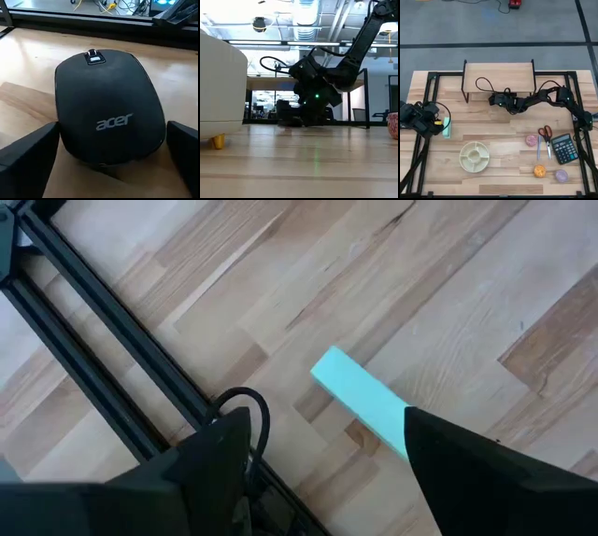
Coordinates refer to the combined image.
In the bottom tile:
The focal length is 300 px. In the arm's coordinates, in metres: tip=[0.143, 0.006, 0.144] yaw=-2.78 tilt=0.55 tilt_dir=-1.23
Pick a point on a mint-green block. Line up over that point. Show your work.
Mint-green block: at (360, 401)
Spot straight below the gripper: (312, 427)
Offset right in the image ≈ 0.030 m
Offset up in the image ≈ 0.017 m
Image right, in the arm's axes = (cos(yaw), sin(yaw)) = (cos(-2.78), sin(-2.78)) = (-0.935, -0.354)
Image up, in the arm's axes = (-sin(yaw), cos(yaw)) = (0.354, -0.935)
Move = offset right · image right + offset up · image up = 0.030 · (-0.935, -0.354) + 0.017 · (0.354, -0.935) = (-0.022, -0.027) m
New position = tip + move = (0.143, 0.006) + (-0.022, -0.027) = (0.121, -0.021) m
Length of the move = √((-0.022)² + (-0.027)²) = 0.035 m
Lined up already (within 0.02 m)? 0.035 ≥ 0.02, so no
